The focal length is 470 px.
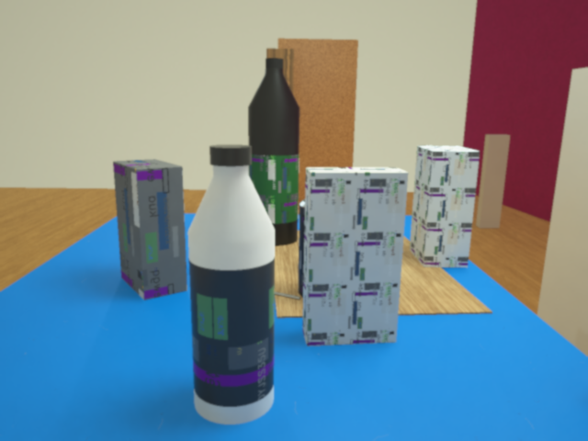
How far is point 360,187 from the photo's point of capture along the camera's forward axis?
44.6cm

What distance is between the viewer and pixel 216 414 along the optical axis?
0.359m

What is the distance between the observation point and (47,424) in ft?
1.166

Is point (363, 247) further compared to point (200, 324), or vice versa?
point (363, 247)

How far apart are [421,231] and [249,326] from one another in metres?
0.455

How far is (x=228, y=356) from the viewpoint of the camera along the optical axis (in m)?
0.346

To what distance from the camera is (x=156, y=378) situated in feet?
1.369

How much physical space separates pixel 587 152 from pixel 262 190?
0.684 m

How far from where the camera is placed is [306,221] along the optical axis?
472mm

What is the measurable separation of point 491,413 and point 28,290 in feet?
1.824

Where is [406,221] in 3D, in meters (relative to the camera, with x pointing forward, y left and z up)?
(1.018, -0.242, -0.003)

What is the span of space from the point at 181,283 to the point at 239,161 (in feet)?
1.055

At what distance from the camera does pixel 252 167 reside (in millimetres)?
802

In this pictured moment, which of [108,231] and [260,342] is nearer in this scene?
[260,342]

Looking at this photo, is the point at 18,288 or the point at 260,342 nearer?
the point at 260,342

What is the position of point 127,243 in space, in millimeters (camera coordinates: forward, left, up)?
(613, 216, -29)

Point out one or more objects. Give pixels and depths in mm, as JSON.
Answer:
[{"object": "box", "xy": [443, 205], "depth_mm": 695}, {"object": "bottle", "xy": [231, 294], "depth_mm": 335}]

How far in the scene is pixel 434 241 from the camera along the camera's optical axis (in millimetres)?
707
